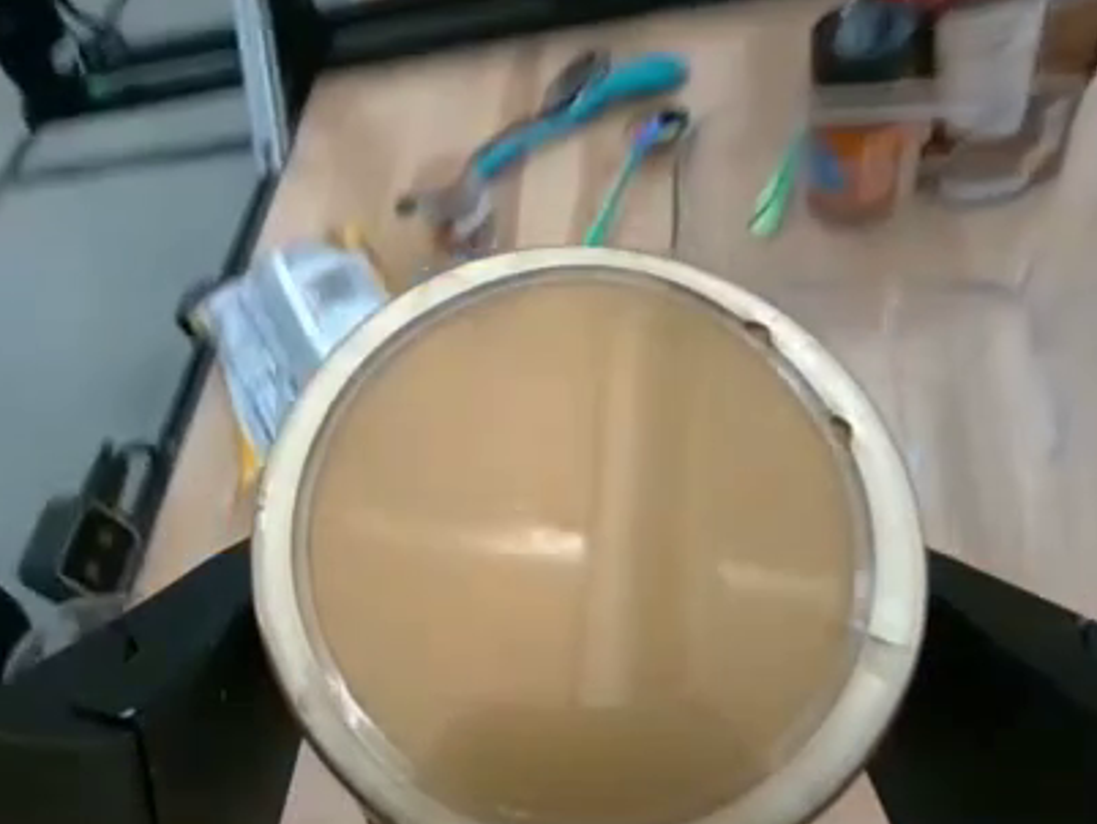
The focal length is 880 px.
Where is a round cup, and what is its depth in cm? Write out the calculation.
Pixel: (585, 555)
Edges: (252, 564), (926, 564)
Span in the image = 926 - 252 = 674 px
Physical span ≈ 5.7 cm
Distance = focal length × physical span / span in the image = 880 × 5.7 / 674 = 7.4 cm
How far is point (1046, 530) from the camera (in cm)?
34.6
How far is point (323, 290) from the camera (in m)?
0.489
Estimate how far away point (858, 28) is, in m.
0.394
